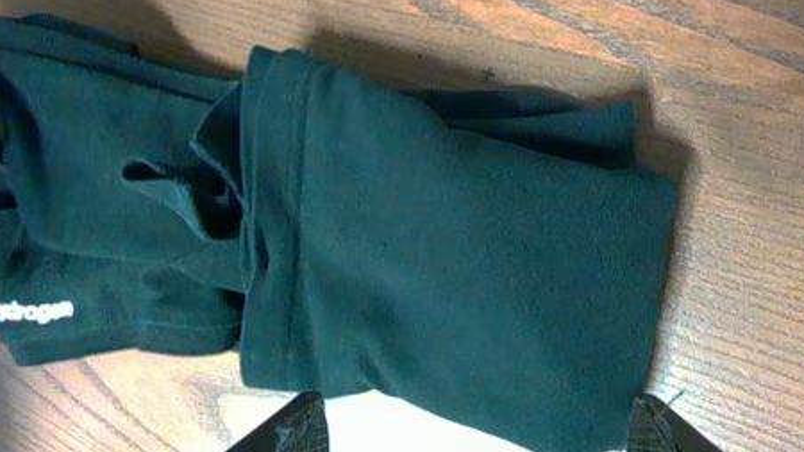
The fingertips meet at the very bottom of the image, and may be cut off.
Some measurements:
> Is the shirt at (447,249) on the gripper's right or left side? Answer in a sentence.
For alignment with the shirt at (447,249), the direction of travel is left.
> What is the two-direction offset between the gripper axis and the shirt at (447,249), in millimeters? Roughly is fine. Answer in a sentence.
The sideways and vertical offset from the gripper's axis to the shirt at (447,249) is 13 mm to the left and 34 mm down.
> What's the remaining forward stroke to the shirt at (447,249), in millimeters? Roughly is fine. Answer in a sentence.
In the gripper's forward direction, the gap from the tips to the shirt at (447,249) measures 137 mm.
